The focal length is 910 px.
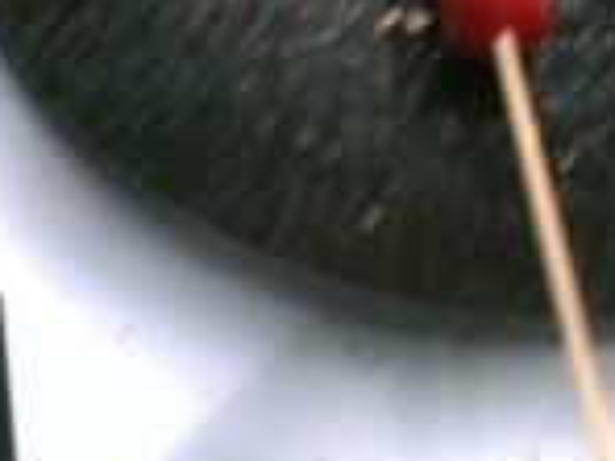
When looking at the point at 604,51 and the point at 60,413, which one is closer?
the point at 60,413

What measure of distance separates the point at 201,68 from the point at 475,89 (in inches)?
2.08

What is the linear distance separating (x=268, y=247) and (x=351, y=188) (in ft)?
0.075

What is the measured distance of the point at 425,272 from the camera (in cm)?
14.6

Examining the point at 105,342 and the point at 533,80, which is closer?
the point at 105,342

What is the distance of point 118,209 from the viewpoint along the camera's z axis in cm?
16.9

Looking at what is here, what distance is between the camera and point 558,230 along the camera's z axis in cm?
15.3

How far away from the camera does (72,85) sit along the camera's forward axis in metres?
0.155

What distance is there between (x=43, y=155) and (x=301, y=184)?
0.176 feet

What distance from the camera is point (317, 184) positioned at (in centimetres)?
15.7

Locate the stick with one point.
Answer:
(575, 355)

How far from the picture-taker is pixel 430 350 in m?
0.161

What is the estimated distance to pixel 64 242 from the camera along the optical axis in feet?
0.541

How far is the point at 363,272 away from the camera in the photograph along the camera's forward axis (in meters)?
0.143

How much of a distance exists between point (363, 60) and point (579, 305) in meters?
0.065

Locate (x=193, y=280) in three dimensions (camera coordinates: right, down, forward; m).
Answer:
(-0.021, 0.009, 0.163)

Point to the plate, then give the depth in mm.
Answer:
[209,60], 171 mm

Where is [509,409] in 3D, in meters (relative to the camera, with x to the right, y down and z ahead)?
(0.035, 0.031, 0.157)
